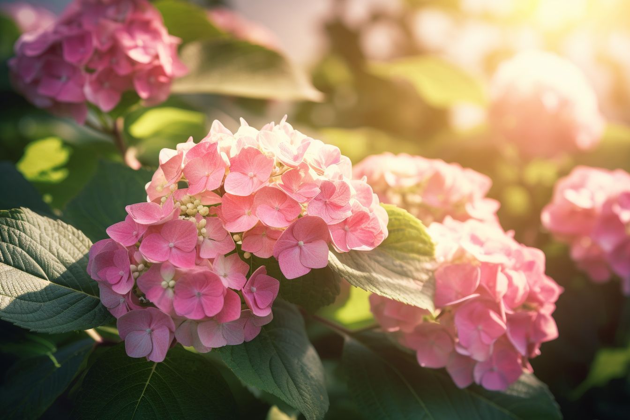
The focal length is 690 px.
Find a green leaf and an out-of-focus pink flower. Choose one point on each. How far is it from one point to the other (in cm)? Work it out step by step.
Green leaf: at (242, 72), depth ≈ 53.4 cm
Out-of-focus pink flower: at (477, 306), depth ≈ 36.1 cm
Gap in the image plane ≈ 21.2 cm
Depth gap = 53.4 - 36.1 = 17.3 cm
Distance = sqrt(gap in the image plane^2 + depth gap^2) = sqrt(21.2^2 + 17.3^2) = 27.4 cm
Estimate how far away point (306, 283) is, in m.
0.34
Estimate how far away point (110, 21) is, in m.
0.46
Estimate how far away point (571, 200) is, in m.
0.50
